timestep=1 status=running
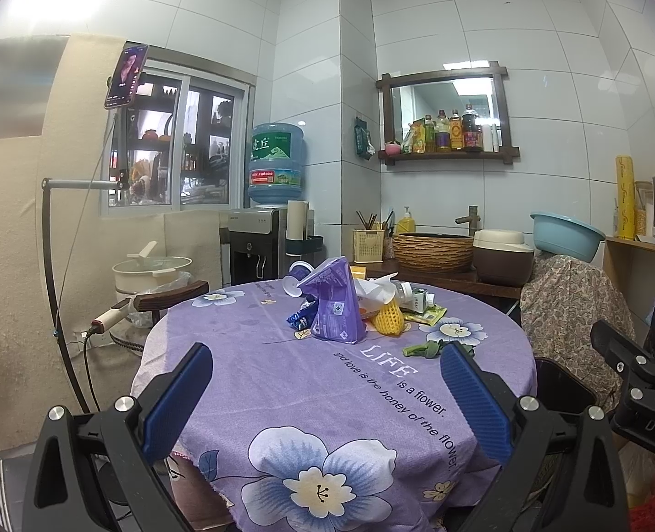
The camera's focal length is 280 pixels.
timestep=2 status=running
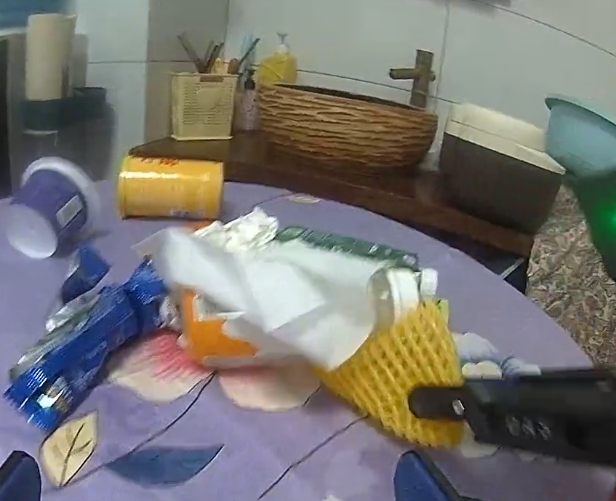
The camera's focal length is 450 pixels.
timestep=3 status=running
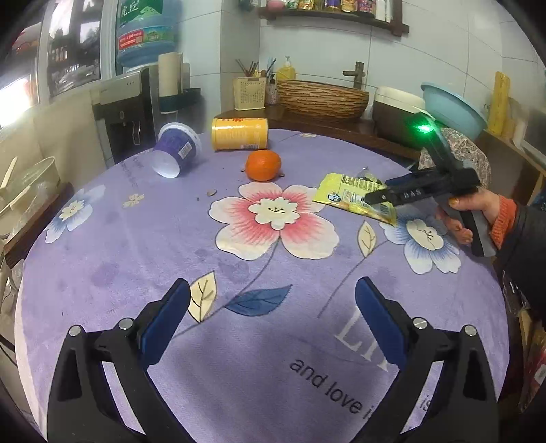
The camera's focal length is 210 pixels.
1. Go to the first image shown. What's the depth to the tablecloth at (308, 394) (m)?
0.317 m
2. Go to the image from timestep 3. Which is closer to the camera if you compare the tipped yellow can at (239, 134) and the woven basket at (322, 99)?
The tipped yellow can
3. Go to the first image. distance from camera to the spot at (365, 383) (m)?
0.337 m
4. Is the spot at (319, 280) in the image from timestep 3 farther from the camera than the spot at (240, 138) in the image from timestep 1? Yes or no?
No
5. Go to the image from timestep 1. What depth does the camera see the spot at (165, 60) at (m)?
0.881 m
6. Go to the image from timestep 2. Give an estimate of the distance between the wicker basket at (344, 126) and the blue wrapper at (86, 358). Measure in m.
0.647 m
